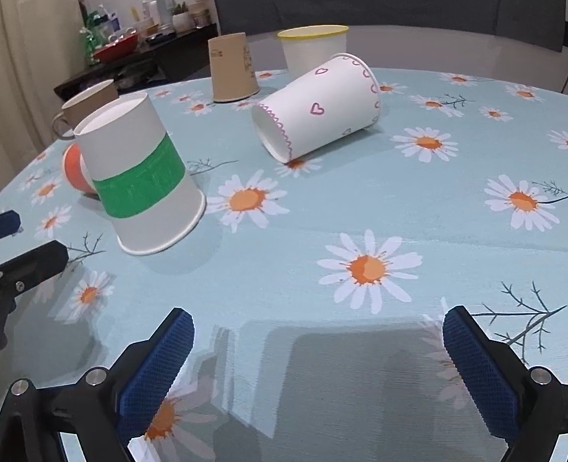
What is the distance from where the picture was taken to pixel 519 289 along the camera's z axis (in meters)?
0.131

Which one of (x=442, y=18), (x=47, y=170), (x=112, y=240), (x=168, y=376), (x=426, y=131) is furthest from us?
(x=442, y=18)

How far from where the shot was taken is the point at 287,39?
26.0 cm

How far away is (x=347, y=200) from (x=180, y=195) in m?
0.111

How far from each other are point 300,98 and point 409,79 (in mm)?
249

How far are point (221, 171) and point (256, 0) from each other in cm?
90.7

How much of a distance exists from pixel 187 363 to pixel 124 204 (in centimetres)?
10.2

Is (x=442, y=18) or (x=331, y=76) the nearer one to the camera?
(x=331, y=76)

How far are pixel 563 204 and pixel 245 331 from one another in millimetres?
239

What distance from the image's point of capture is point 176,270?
186mm

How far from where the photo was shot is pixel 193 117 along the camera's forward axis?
374 mm

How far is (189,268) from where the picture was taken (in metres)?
0.185

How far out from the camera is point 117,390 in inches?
2.62

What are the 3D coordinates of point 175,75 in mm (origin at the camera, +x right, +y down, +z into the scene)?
(-339, -467, 830)

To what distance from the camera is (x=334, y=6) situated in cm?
77.0

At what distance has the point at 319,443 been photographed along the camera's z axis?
0.104 m

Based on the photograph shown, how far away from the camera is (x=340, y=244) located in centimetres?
17.9

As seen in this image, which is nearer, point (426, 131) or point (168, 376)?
point (168, 376)

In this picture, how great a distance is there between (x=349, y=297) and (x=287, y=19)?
999 mm

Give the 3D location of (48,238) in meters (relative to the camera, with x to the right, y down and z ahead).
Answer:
(-0.231, 0.008, 0.241)

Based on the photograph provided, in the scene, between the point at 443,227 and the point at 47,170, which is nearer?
the point at 443,227

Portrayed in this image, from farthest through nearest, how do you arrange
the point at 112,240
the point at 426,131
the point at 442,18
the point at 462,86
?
the point at 442,18 → the point at 462,86 → the point at 426,131 → the point at 112,240

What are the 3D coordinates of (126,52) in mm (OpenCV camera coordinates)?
(-558, -599, 850)
